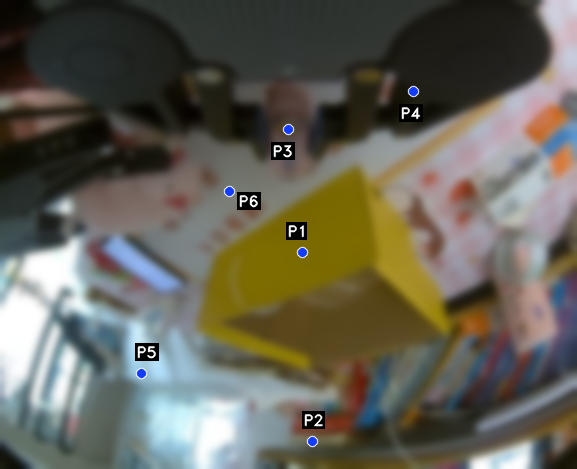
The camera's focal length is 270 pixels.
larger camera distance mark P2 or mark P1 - Mark P2
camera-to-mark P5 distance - 131.4 centimeters
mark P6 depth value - 29.3 centimeters
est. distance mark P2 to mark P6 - 69.0 centimeters
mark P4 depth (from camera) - 6.4 centimeters
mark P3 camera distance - 12.3 centimeters
